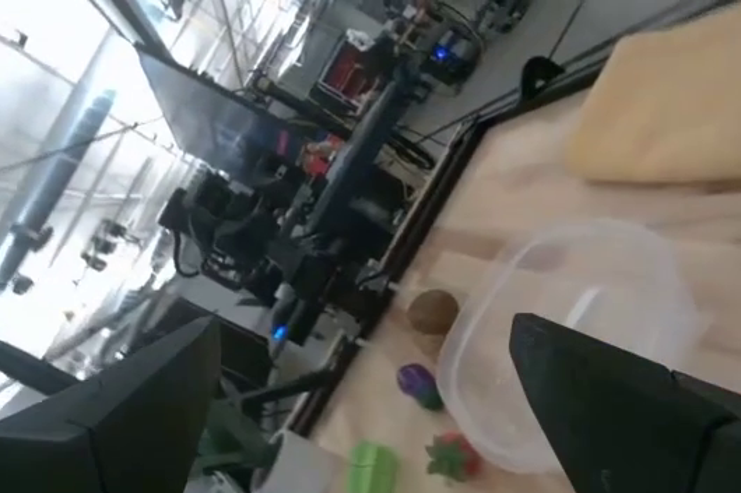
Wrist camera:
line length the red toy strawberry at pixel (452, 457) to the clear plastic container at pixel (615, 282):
178 mm
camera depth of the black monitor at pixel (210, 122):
1195 mm
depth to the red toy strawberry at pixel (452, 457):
352 mm
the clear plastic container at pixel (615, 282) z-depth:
323 mm
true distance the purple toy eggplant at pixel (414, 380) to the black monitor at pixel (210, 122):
955 mm
